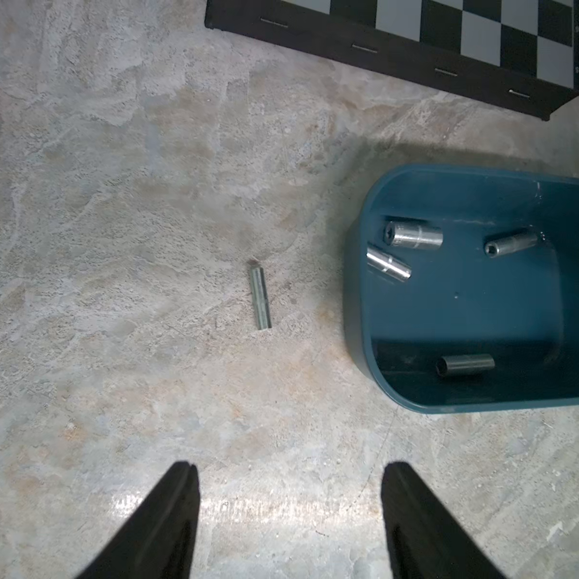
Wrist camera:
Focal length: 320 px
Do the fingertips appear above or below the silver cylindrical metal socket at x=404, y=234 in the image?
below
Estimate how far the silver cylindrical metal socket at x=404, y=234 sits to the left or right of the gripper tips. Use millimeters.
right by 97
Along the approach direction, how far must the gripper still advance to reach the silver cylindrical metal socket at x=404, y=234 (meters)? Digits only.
0.206
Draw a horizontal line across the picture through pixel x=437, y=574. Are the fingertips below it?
no
